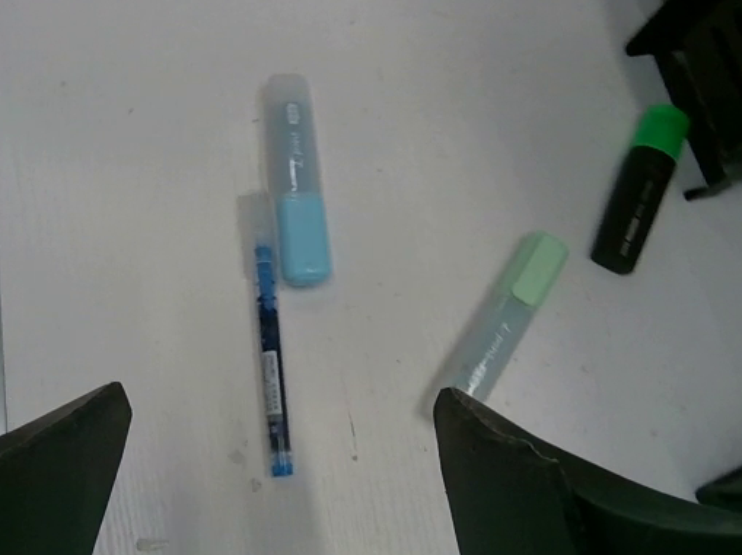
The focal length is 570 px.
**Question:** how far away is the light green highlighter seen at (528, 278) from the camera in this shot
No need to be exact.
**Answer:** 29 cm

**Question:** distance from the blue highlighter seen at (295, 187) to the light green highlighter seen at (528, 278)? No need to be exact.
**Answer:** 13 cm

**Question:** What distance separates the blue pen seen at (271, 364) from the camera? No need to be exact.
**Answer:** 27 cm

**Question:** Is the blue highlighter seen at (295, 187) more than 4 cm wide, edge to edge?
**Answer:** Nope

